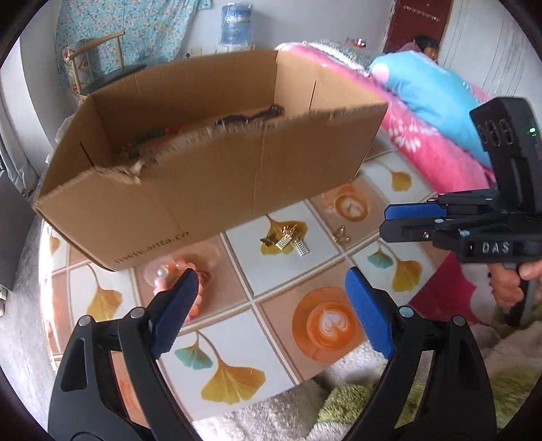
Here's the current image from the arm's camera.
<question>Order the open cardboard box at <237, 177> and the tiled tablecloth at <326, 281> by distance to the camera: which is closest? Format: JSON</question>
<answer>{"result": "open cardboard box"}</answer>
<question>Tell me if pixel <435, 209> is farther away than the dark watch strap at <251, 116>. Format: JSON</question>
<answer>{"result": false}</answer>
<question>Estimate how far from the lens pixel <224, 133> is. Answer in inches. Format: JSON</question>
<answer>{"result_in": 4.3}</answer>
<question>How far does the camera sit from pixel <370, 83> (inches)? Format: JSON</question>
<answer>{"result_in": 16.7}</answer>
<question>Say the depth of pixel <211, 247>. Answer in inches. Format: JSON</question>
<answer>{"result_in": 7.3}</answer>
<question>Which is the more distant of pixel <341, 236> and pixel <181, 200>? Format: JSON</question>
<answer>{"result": "pixel <341, 236>"}</answer>
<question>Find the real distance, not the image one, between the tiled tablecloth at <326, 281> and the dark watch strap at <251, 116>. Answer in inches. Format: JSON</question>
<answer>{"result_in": 10.4}</answer>
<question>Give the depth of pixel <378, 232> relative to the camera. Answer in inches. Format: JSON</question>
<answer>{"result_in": 8.3}</answer>
